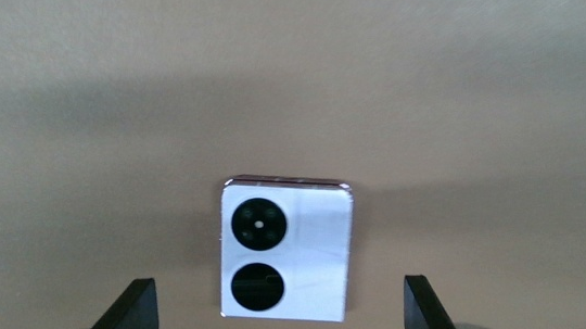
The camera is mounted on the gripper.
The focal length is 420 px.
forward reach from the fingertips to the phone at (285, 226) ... 66 mm
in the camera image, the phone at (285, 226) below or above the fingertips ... above
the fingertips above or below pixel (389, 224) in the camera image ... below
